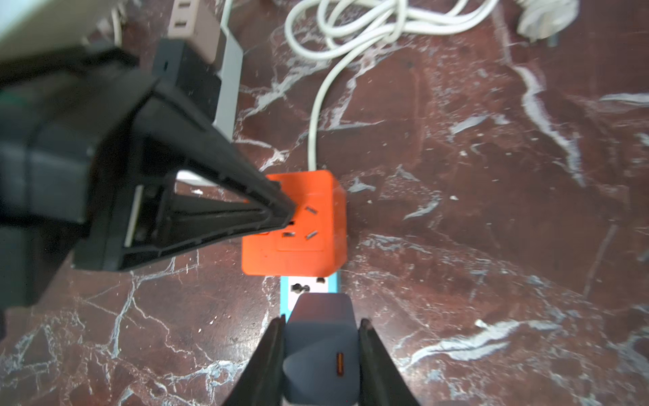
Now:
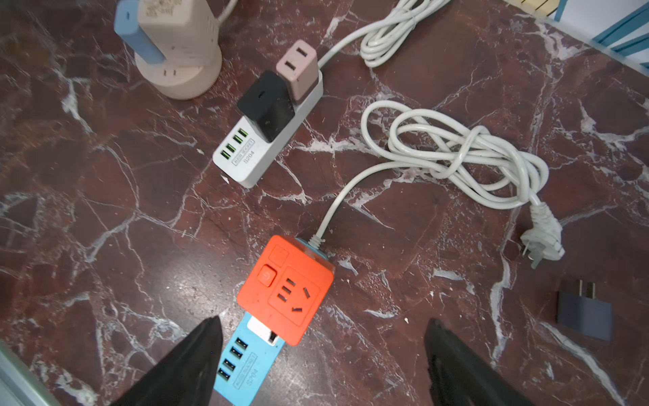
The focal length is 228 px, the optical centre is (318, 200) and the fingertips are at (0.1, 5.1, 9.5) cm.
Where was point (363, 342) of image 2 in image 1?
[422, 251]
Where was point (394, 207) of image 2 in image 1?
[372, 100]
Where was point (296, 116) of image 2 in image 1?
[225, 83]
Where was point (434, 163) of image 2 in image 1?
[383, 26]
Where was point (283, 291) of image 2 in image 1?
[285, 227]
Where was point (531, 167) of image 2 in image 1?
out of view
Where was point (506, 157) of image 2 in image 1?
out of view
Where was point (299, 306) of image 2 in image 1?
[312, 230]
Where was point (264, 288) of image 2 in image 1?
[264, 238]
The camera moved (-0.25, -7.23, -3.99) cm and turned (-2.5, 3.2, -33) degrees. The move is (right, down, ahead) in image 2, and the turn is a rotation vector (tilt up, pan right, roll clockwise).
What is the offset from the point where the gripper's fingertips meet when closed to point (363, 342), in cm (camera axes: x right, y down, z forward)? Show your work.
In image 1: (422, 251)
Lens distortion: small, but non-square pixels can throw off triangulation
Depth ≈ 25.5 cm
Right of the camera ≈ 5.0 cm
Down from the camera ≈ 14.8 cm
Offset = (right, down, depth) − fingertips = (5.0, 14.8, 25.5) − (0.1, 5.1, 9.5) = (4.9, 9.7, 16.0) cm
Would closing now pinch that exact spot? no
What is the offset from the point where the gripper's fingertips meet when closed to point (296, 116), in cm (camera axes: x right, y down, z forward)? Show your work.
In image 1: (225, 83)
Lens distortion: small
Corrected for the turn = (225, 83) rotated by (2.5, -3.2, 33) degrees = (294, 31)
Disparity in y = 31 − 116 = -85 px
Pixels from centre = 31 − 200 = -169 px
Depth = (focal length × move down − pixels from centre × move ahead) / disparity = (228 × (-7.23) − (-169) × (-3.99)) / (-85) = (-1648.44 − 674.31) / (-85) = -2322.75 / (-85) = 27.3 cm
Right of the camera ≈ -2.7 cm
Down from the camera ≈ -9.3 cm
Offset = (right, down, depth) − fingertips = (-2.7, -9.3, 27.3) − (0.1, 5.1, 9.5) = (-2.8, -14.4, 17.8) cm
Would closing now pinch that exact spot? no
